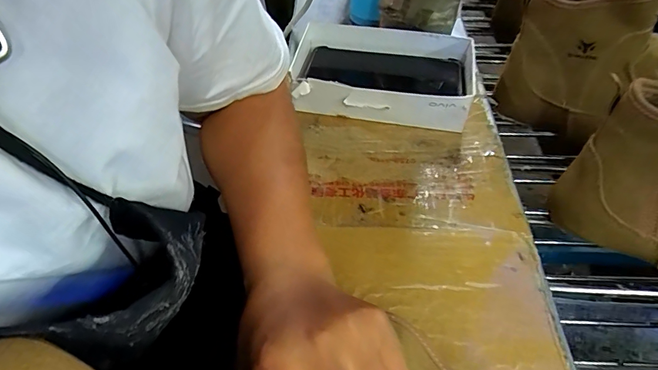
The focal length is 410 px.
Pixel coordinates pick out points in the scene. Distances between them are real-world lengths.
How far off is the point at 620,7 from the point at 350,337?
0.384m

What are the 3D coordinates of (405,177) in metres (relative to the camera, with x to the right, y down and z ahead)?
(0.073, -0.008, 0.393)

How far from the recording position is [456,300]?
0.308m

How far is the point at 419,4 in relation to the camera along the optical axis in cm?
44.4

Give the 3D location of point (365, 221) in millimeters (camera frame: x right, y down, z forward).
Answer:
(33, 32, 362)

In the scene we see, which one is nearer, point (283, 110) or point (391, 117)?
point (283, 110)

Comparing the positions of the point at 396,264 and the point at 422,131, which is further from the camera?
the point at 422,131

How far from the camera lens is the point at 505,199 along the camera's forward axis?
375mm

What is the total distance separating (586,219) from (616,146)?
6.7 centimetres

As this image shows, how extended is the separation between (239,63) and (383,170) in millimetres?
179

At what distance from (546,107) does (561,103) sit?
0.015m

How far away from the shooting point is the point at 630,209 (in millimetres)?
340

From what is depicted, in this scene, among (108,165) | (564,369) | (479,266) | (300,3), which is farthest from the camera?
(300,3)

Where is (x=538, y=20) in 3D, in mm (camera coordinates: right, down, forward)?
(215, -169, 420)

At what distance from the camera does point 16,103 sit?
16.0 centimetres

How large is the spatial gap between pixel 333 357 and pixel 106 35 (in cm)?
17.0

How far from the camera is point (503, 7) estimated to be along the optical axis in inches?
22.90

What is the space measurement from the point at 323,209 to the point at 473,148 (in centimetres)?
17.2

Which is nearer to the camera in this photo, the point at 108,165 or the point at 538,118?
the point at 108,165

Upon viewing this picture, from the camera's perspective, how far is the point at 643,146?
12.22 inches

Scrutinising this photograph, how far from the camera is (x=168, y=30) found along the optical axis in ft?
0.665

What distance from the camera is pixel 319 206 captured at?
1.212ft

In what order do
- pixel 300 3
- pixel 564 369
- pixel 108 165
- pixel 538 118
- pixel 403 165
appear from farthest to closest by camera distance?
pixel 300 3, pixel 538 118, pixel 403 165, pixel 564 369, pixel 108 165
